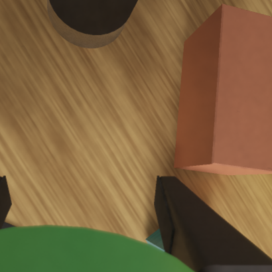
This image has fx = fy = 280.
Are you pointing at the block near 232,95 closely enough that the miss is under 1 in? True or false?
false
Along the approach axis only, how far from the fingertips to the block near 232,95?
35 mm
